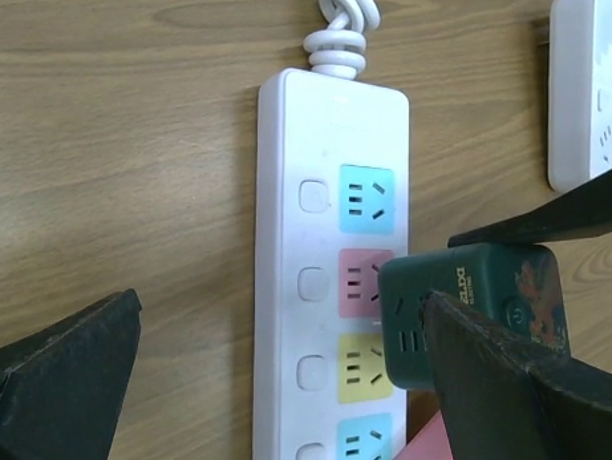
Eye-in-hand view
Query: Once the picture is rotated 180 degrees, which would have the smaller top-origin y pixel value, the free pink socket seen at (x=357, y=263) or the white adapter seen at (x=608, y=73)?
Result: the free pink socket
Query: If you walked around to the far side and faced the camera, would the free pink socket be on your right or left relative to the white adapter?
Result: right
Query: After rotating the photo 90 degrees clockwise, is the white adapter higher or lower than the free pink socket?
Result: lower
